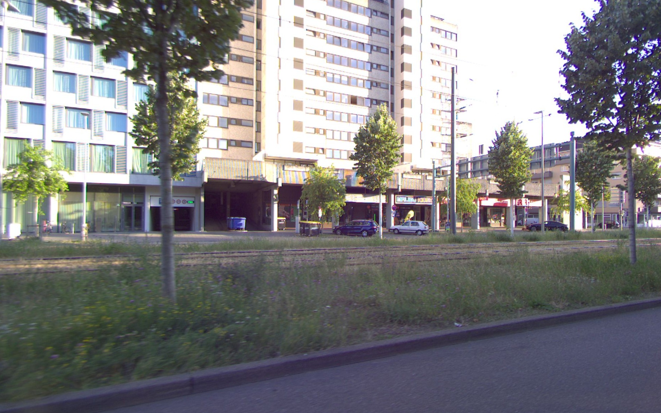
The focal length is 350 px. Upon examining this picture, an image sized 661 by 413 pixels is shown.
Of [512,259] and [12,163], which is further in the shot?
[12,163]

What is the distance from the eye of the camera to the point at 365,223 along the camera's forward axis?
109 feet

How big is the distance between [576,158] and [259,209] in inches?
1261

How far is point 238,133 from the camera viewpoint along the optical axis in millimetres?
47472

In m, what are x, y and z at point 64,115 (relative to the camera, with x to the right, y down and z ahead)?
(-22.41, -7.36, 30.36)

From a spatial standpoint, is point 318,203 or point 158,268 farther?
point 318,203

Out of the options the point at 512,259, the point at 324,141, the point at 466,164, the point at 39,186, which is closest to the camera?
the point at 512,259

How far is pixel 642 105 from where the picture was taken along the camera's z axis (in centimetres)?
826

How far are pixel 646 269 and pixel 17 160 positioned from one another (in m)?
32.3

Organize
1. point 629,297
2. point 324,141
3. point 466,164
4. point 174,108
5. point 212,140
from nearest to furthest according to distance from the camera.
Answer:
point 174,108 → point 629,297 → point 466,164 → point 212,140 → point 324,141

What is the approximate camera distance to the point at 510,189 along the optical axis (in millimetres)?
21865

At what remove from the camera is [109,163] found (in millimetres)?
31696

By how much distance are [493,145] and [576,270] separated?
56.2ft

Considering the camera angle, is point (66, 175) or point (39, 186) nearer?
point (39, 186)

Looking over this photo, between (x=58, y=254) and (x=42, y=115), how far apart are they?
985 inches

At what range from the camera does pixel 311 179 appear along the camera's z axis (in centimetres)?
3365

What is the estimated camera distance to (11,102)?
94.3 ft

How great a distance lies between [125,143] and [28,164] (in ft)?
28.9

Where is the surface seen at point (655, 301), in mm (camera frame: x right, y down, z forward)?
(5452, 1539, 5800)

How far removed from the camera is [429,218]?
4724 cm

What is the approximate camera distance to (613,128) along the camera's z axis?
27.3ft

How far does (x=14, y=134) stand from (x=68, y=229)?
8.30 meters

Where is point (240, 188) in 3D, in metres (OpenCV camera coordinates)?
(-11.82, -2.25, 46.66)
